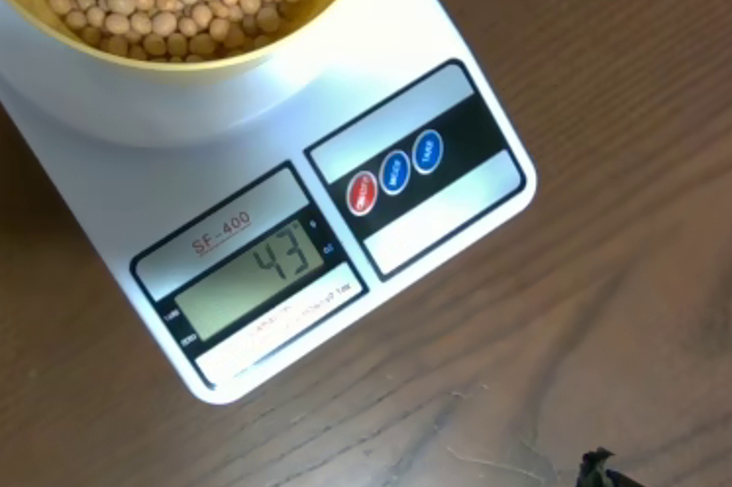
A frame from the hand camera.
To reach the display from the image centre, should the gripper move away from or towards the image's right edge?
Away from.
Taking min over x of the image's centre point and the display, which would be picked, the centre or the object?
The object.
